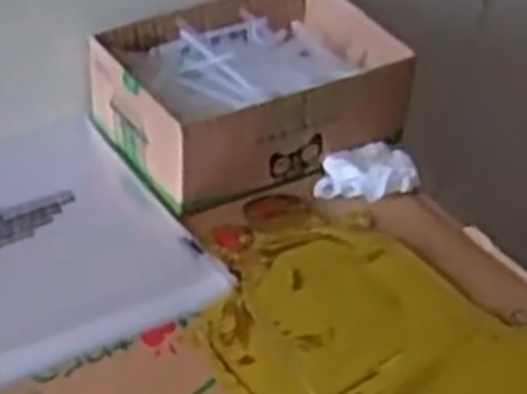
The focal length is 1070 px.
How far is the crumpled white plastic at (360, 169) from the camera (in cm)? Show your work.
Endpoints: (313, 193), (417, 167)
Actual span ~ 7.1 cm
Span in the image = sqrt((417 - 313)**2 + (193 - 167)**2) = 107 px
Depth = focal length * actual span / span in the image = 1070 * 7.1 / 107 = 71.0 cm
